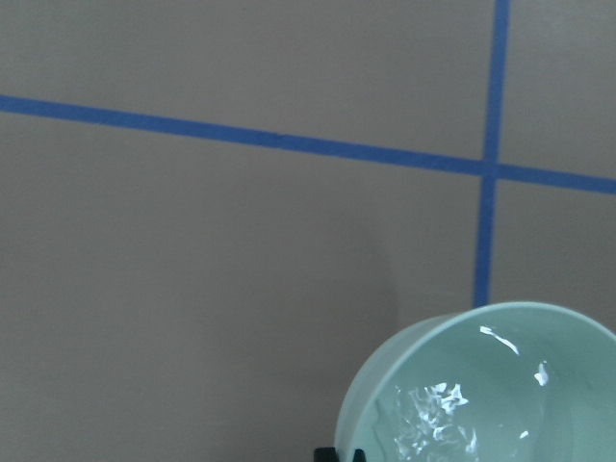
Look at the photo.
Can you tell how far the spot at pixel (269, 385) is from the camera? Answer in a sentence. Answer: The camera sees the spot at pixel (269, 385) at a depth of 0.267 metres.
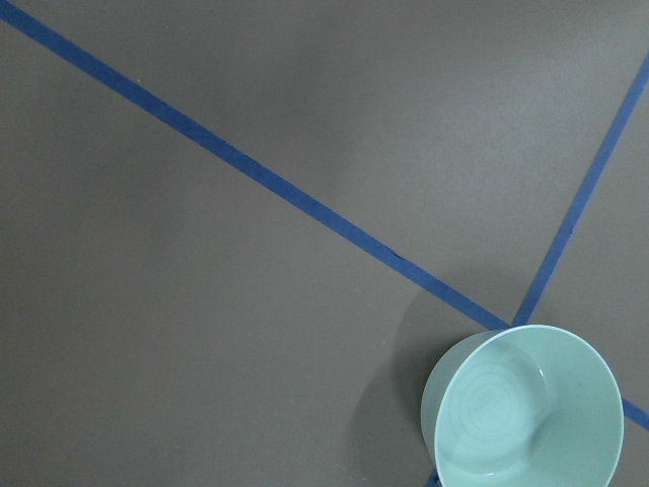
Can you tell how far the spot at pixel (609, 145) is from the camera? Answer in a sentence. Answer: The camera sees the spot at pixel (609, 145) at a depth of 0.322 metres.
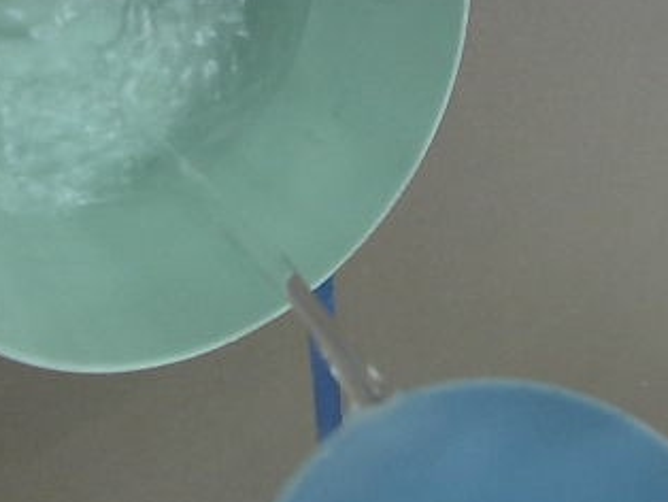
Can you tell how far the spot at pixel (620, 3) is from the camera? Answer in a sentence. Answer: The camera sees the spot at pixel (620, 3) at a depth of 0.311 metres.
